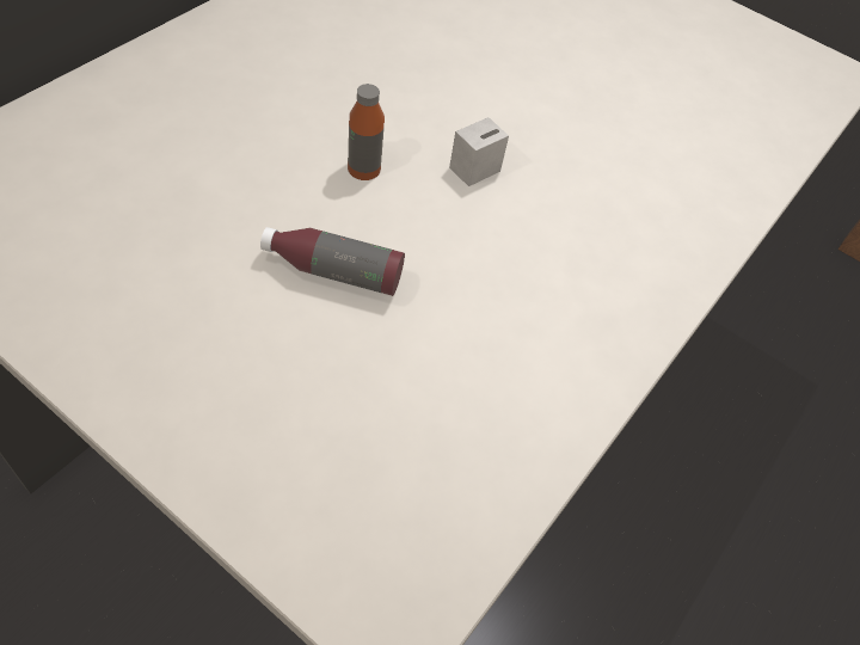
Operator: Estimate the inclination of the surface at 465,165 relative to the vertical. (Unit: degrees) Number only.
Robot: 0
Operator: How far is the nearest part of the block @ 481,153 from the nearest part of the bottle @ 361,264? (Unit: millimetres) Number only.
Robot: 194
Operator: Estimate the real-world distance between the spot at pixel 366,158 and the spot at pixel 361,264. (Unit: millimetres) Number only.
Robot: 201
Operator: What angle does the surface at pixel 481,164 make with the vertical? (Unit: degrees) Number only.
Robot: 0
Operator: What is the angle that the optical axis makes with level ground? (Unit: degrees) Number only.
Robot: 54
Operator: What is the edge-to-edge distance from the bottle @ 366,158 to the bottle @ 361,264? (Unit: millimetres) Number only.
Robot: 145
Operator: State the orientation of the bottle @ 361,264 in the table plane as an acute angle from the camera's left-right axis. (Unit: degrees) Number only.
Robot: 14
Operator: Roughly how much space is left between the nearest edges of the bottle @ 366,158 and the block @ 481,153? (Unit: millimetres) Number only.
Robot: 103
